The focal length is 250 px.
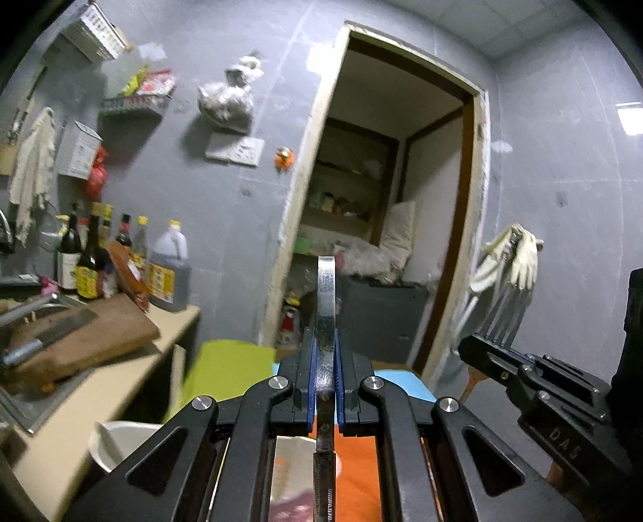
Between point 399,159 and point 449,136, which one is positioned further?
point 399,159

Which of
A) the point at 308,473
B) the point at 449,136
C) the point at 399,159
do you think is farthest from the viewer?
the point at 399,159

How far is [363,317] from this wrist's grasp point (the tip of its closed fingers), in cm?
112.1

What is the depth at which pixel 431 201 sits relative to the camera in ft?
4.727

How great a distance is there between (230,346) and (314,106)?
75.3 centimetres

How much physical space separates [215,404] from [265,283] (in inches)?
27.38

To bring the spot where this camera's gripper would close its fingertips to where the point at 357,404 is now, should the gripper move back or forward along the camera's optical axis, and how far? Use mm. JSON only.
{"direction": "back", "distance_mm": 59}

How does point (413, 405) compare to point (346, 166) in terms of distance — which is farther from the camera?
point (346, 166)

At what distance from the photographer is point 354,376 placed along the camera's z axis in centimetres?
8.3

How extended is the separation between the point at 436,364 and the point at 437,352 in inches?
2.14

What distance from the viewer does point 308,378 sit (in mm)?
81

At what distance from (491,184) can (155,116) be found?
4.334 ft

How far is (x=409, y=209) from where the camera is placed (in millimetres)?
1617

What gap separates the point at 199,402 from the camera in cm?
6.4

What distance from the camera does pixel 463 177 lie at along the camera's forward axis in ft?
3.037

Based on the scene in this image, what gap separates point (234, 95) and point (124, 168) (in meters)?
0.447

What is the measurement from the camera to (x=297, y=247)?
189.7 centimetres

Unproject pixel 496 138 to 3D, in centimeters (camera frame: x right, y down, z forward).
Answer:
(80.6, -61.9, 81.3)

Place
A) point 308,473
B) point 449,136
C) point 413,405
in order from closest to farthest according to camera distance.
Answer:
1. point 413,405
2. point 308,473
3. point 449,136

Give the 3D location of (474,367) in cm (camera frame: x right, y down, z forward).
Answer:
(9.2, 5.8, 12.1)

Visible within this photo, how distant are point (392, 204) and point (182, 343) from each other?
1.836 meters

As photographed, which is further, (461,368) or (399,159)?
(399,159)

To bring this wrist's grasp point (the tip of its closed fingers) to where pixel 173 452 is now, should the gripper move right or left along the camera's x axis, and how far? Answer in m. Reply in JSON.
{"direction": "left", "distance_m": 0.042}

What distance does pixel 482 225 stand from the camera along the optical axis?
2.817 feet

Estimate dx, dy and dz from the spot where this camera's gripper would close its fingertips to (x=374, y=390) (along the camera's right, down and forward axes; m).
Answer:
(0.017, 0.006, -0.055)

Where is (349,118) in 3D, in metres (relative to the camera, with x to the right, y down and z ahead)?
(0.235, -1.343, 1.870)

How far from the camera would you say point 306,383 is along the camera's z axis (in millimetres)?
78
